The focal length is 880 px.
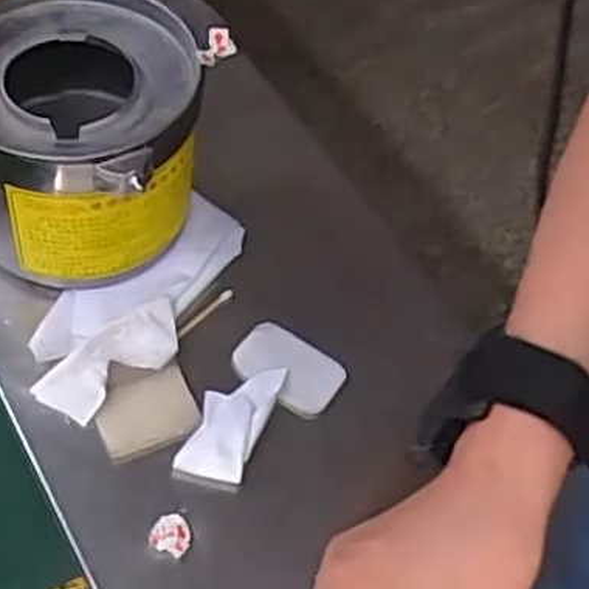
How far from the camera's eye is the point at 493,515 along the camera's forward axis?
1.039 feet

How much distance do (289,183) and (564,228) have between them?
27.6 cm

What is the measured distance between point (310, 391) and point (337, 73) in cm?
125.3

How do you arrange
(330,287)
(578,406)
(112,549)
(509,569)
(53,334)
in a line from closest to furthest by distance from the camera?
(509,569), (578,406), (112,549), (53,334), (330,287)

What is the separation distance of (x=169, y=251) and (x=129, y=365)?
0.264 feet

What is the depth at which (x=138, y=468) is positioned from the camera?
1.492ft

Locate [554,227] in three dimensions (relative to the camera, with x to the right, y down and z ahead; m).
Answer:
(0.097, -0.025, 0.354)

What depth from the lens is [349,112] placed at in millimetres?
1625

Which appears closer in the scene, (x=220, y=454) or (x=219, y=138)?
(x=220, y=454)

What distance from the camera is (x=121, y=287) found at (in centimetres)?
50.9

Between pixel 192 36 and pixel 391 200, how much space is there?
108.9 cm

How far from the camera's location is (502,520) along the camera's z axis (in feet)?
1.039

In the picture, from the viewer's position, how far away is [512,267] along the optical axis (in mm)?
1505

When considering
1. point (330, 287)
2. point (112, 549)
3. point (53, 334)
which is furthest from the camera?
point (330, 287)

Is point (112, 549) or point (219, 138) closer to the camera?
point (112, 549)

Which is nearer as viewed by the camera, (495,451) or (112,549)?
(495,451)

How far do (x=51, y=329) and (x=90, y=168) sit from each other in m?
0.106

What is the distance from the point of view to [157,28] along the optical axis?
506 millimetres

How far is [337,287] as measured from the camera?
56.9cm

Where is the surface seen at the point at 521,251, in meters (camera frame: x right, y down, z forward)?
(0.370, -0.068, 1.535)

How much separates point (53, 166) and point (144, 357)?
4.76 inches

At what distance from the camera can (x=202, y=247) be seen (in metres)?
0.535

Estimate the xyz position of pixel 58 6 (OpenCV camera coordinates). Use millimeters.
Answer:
(-137, -166, 504)
